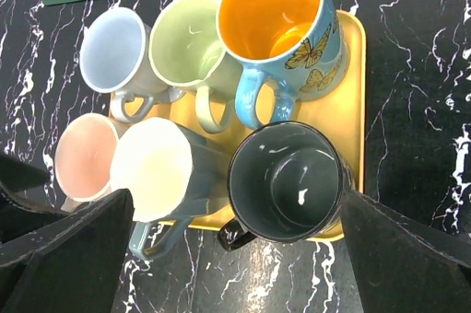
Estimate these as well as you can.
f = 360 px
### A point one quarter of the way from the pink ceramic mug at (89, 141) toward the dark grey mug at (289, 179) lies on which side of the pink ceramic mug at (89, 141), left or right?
right

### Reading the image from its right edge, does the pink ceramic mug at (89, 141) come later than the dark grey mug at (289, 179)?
yes

